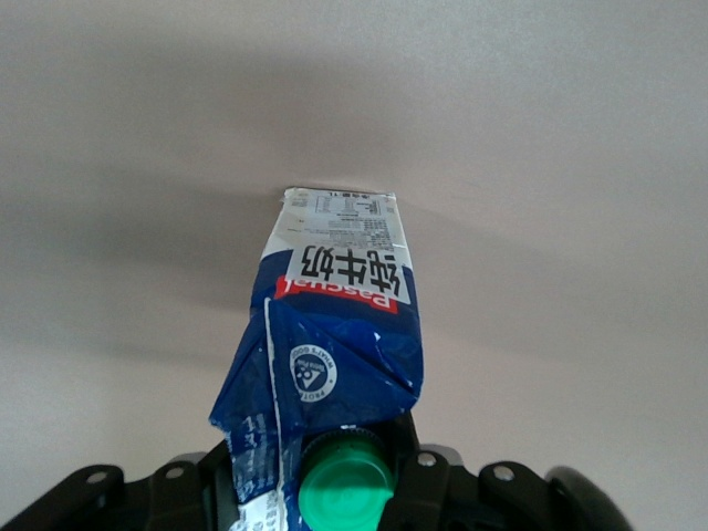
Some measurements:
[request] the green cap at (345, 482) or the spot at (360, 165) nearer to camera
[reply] green cap at (345, 482)
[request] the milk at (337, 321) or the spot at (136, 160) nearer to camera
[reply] milk at (337, 321)
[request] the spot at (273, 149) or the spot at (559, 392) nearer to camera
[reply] spot at (273, 149)
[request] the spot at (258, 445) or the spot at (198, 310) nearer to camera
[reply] spot at (258, 445)
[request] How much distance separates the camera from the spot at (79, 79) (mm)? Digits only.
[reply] 254
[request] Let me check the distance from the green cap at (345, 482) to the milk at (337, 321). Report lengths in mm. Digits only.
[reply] 48
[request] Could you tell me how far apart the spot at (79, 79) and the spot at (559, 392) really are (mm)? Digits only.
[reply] 425
